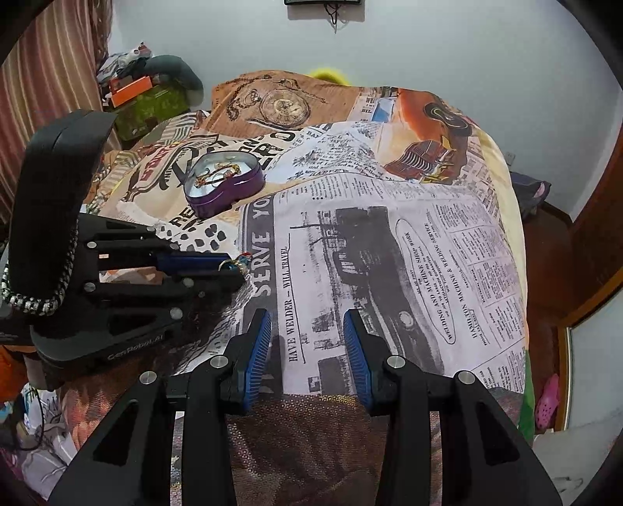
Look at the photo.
Input: Which lies at a shorter distance from the camera: the surface at (172, 410) or the surface at (492, 362)?
Output: The surface at (172, 410).
Input: The surface at (468, 282) vs the surface at (333, 457): is the first one nearer the camera? Write 1 for yes and 0 for no.
Output: 0
Input: Of the two, the surface at (221, 268) and the surface at (324, 371), which one is farther back?
Output: The surface at (221, 268).
Input: need distance the surface at (324, 371) to the surface at (468, 282)
Output: 162mm.
Input: need distance the surface at (131, 357) to the surface at (492, 362)
Output: 240mm.
Input: Distance of the surface at (131, 357) from the lens?
Output: 84mm.
Input: What is the direct line distance between the surface at (221, 268) and the surface at (333, 457)?
Output: 146mm.
